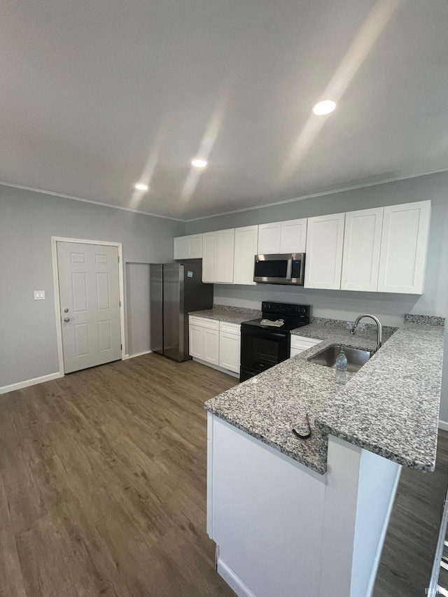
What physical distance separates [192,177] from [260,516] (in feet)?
9.52

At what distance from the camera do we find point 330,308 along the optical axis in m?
3.25

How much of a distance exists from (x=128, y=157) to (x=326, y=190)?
236 cm

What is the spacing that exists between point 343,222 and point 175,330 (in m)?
3.03

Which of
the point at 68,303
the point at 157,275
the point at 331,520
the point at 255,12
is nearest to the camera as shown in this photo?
the point at 331,520

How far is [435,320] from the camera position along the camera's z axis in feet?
8.39

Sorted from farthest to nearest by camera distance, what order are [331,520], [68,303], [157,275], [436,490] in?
1. [157,275]
2. [68,303]
3. [436,490]
4. [331,520]

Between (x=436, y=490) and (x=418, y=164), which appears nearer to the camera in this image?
(x=436, y=490)

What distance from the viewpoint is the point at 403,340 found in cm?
198

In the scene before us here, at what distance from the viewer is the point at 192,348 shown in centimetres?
428

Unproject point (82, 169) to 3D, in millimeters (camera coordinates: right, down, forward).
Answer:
(-1476, -1349, 2557)

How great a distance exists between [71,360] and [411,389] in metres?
4.18

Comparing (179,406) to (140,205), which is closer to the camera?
(179,406)

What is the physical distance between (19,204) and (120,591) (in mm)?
3882

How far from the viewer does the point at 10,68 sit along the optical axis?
1.28m

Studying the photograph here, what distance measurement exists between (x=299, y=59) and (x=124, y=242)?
3.66 m

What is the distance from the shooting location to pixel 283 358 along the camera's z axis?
3.01 metres

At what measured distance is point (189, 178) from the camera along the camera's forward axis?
277 cm

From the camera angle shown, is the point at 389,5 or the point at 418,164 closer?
the point at 389,5

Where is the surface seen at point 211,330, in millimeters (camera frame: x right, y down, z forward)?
(-196, 515, 3924)

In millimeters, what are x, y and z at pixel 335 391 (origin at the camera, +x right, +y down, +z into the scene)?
(621, 518, 1365)

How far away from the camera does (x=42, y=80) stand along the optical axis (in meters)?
1.36

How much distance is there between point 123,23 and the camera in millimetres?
1041
